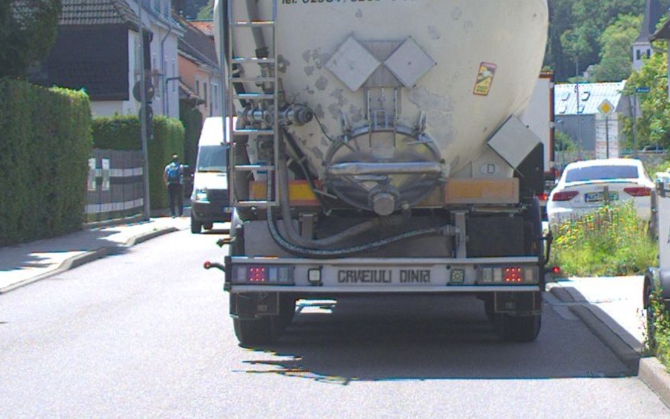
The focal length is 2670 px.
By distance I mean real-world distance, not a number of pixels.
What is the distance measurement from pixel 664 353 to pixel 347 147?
287 cm

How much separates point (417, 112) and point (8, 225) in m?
24.7

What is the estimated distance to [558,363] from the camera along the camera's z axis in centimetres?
1979

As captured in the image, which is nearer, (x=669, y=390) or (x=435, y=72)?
(x=669, y=390)

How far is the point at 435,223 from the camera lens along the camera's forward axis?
19809 mm

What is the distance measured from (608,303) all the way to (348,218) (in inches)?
333

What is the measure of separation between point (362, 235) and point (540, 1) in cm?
212

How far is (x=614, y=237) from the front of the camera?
33.5m

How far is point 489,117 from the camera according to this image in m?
19.4

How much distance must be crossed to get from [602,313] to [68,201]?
25982 mm

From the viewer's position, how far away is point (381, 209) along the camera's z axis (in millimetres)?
19562

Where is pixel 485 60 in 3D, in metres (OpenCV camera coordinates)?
(1.09, -1.06, 19.17)

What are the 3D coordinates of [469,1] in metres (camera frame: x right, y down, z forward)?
(0.97, -1.48, 19.11)

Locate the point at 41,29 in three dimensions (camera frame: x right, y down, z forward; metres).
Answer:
(-5.28, -3.22, 48.29)

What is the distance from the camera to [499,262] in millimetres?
19049

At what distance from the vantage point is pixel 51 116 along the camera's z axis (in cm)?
4637

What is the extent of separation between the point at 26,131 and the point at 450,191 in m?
25.5

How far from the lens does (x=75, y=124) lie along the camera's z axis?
50.0 meters

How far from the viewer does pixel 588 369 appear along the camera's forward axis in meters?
19.2
